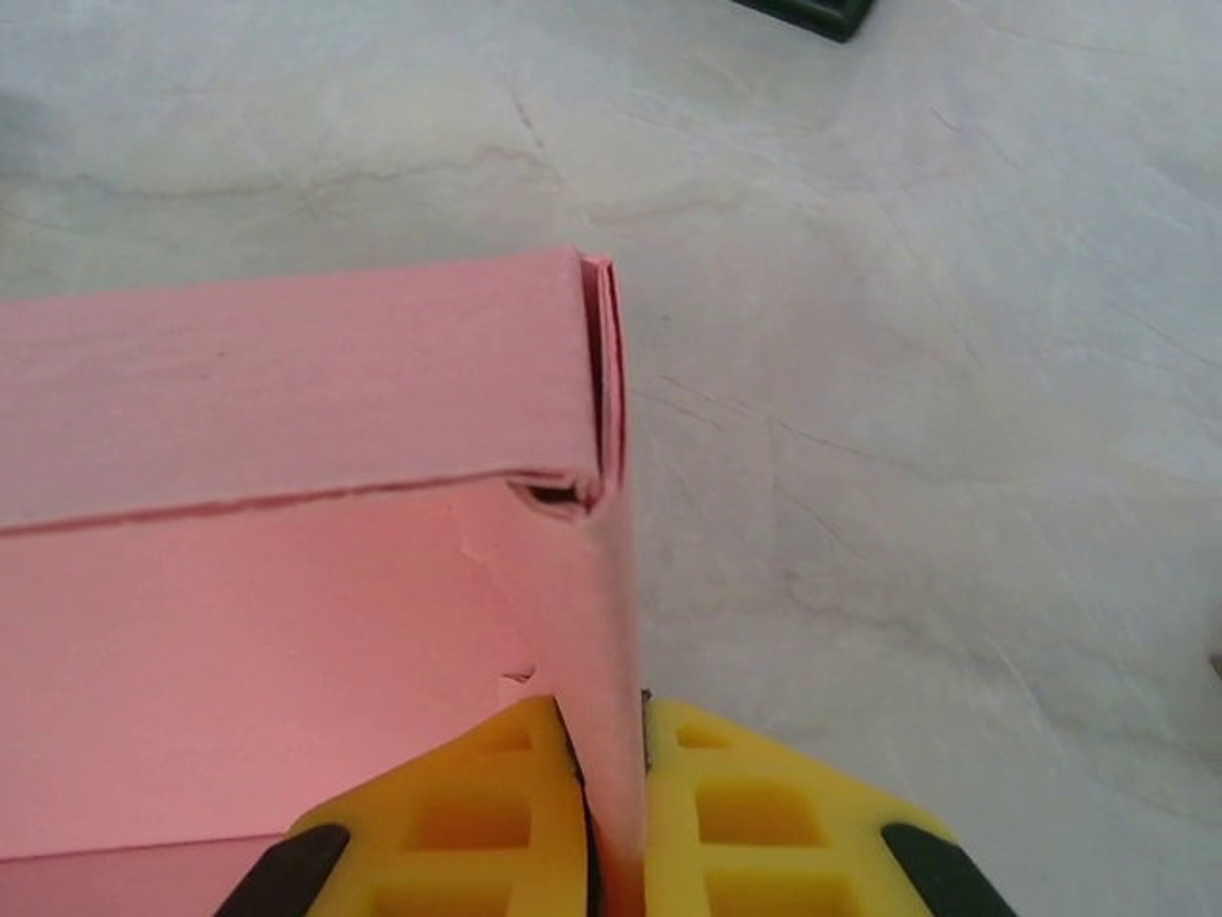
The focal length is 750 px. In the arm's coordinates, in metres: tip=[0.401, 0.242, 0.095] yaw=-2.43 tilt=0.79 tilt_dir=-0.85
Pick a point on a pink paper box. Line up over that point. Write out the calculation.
Pink paper box: pixel (252, 650)
Spot straight below the gripper: (619, 732)
Error right in the picture: about -0.066 m
Error up in the picture: about 0.016 m
Picture right, in the arm's axes = (cos(yaw), sin(yaw)) = (cos(-2.43), sin(-2.43)) = (-0.757, -0.653)
Picture up, in the arm's axes = (-sin(yaw), cos(yaw)) = (0.653, -0.757)
Move = error right * picture right + error up * picture up = -0.066 * (-0.757, -0.653) + 0.016 * (0.653, -0.757) = (0.060, 0.031) m
Goal = tip + move = (0.401, 0.242) + (0.060, 0.031) = (0.461, 0.273) m
Distance to move = sqrt(0.060^2 + 0.031^2) = 0.068 m
Lined up already (within 0.02 m)? 0.068 >= 0.02, so no
